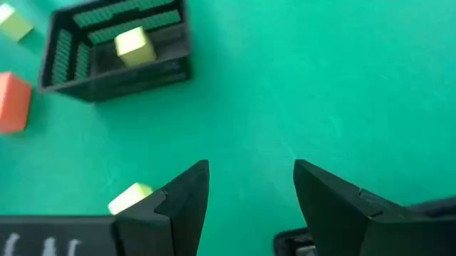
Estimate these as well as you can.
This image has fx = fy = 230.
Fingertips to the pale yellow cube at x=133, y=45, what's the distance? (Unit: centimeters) I'd put it at 21.1 centimeters.
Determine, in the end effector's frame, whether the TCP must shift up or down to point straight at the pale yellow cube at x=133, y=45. Go up.
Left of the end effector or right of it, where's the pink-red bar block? The answer is left.
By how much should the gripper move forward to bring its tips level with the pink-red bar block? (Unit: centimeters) 16.8 centimeters ahead.
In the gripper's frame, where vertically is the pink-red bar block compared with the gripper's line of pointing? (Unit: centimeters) Move 0.7 centimeters up.
